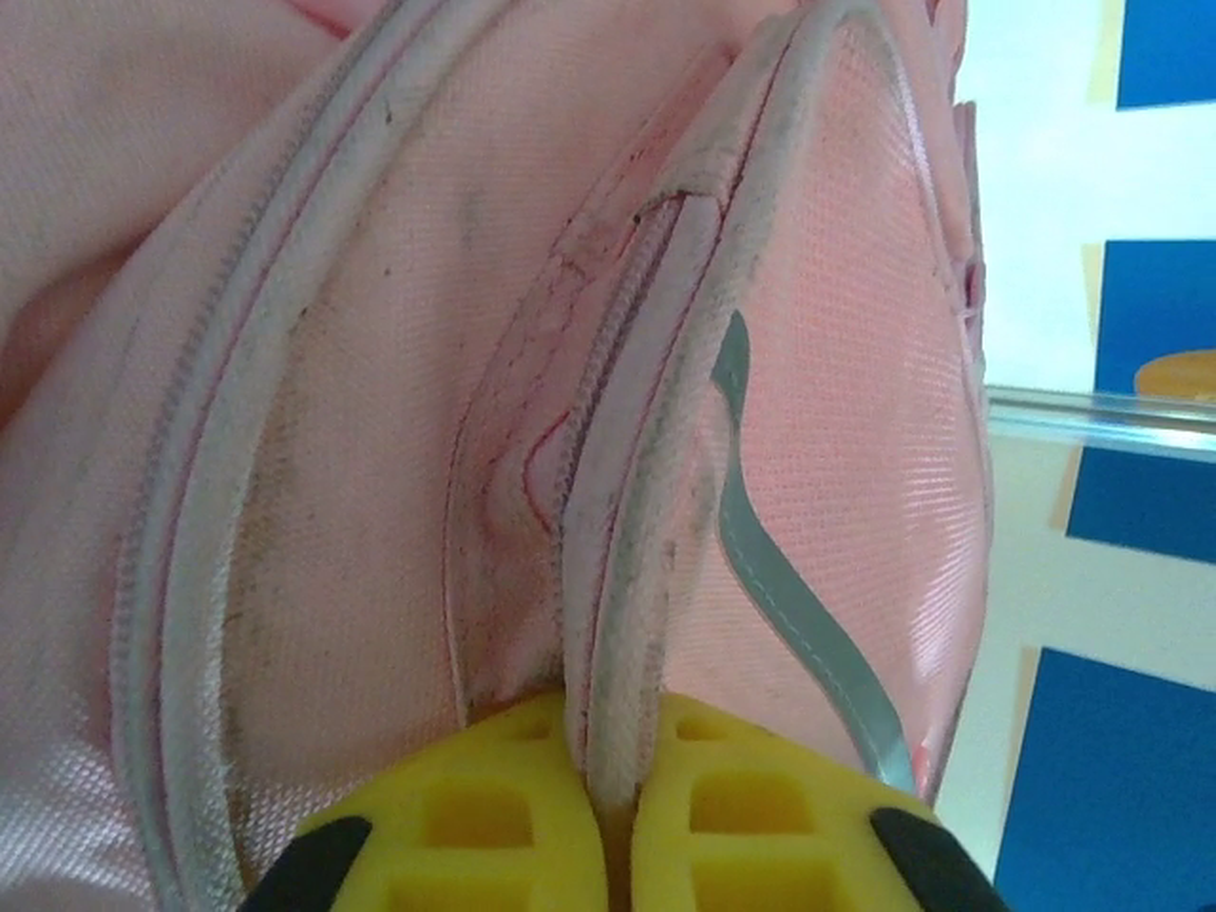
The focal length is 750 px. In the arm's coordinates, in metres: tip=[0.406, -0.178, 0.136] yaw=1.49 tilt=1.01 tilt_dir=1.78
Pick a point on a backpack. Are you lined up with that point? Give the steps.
Backpack: pixel (627, 626)
Going straight down, the gripper lands at: (487, 678)
Gap right in the image ≈ -0.014 m, ignoring height (the point only appears right of the landing spot because of the viewpoint)
Gap up in the image ≈ 0.023 m
Image right, in the arm's axes = (cos(yaw), sin(yaw)) = (cos(1.49), sin(1.49)) = (0.081, 0.997)
Image up, in the arm's axes = (-sin(yaw), cos(yaw)) = (-0.997, 0.081)
Move = gap right · image right + gap up · image up = -0.014 · (0.081, 0.997) + 0.023 · (-0.997, 0.081) = (-0.024, -0.012) m
Target = tip + move = (0.406, -0.178) + (-0.024, -0.012) = (0.382, -0.190) m
Distance to move = √((-0.024)² + (-0.012)²) = 0.027 m
Lined up (within 0.02 m)? 0.027 ≥ 0.02, so no
